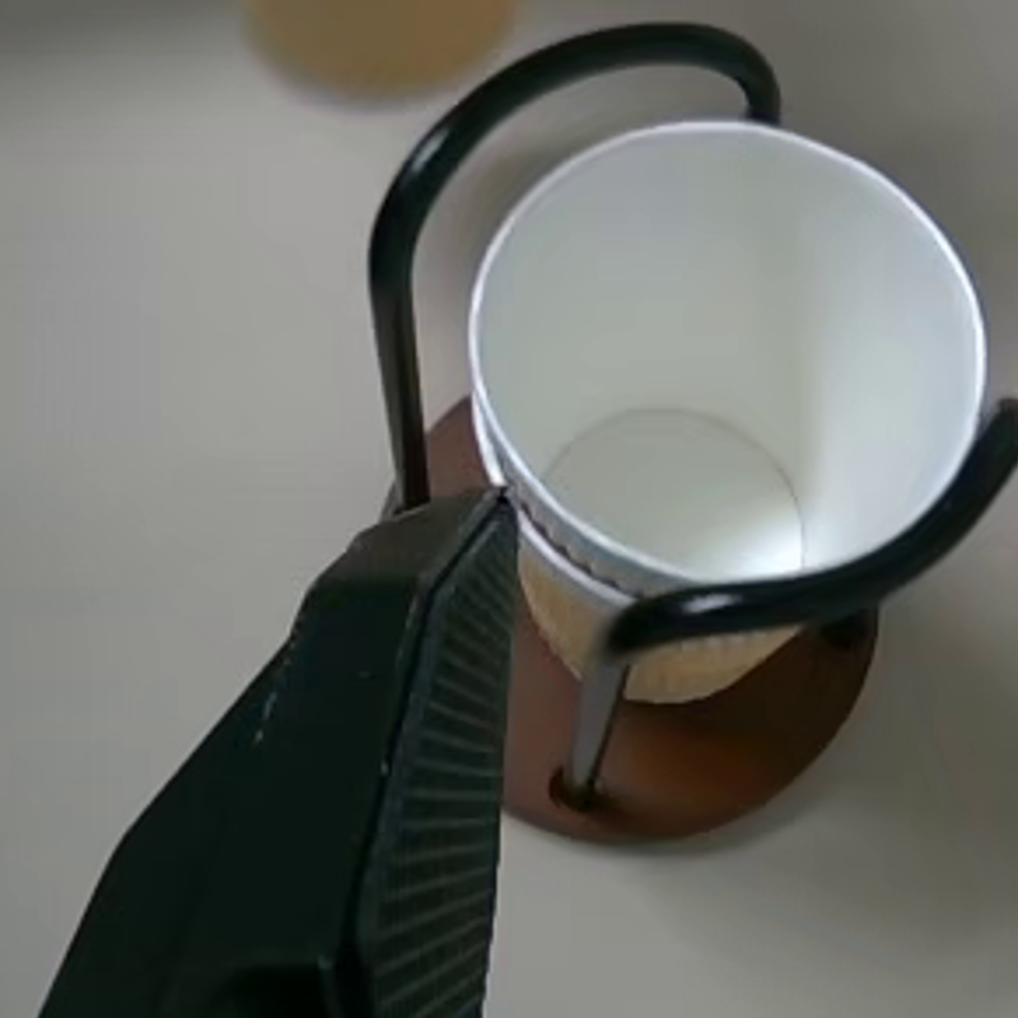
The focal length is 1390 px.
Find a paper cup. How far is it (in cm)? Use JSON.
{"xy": [725, 330], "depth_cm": 26.2}
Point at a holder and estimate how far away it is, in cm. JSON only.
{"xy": [834, 603], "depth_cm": 17.5}
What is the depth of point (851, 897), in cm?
27.2
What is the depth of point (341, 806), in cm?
6.5
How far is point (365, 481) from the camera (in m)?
0.301
